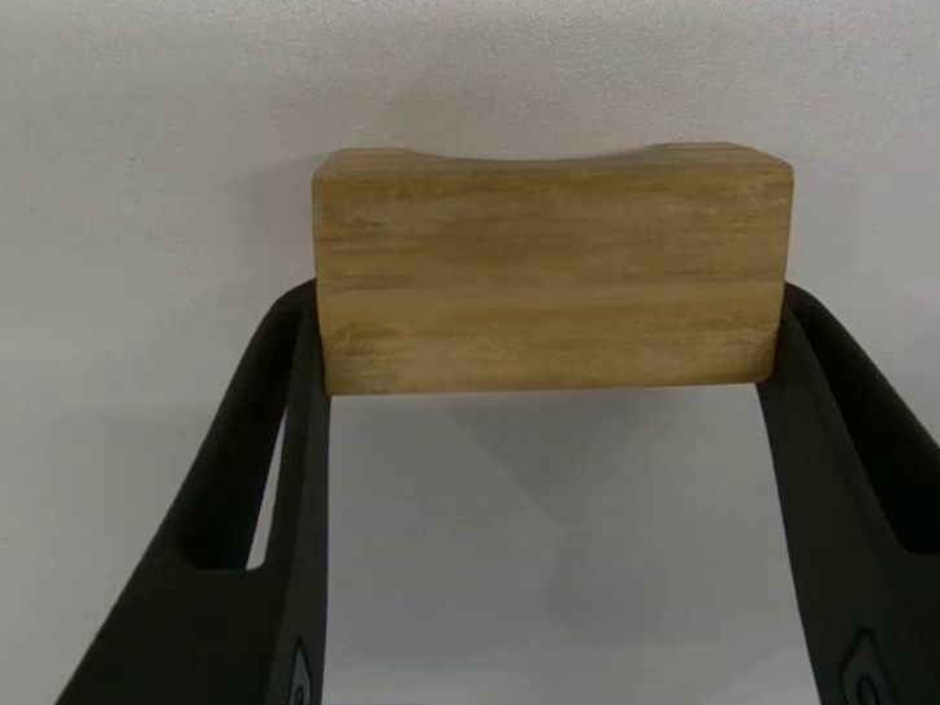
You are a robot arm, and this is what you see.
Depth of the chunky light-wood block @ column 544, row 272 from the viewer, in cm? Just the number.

11.1

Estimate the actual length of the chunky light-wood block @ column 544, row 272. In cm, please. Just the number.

6.2

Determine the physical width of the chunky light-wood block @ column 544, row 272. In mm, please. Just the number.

31

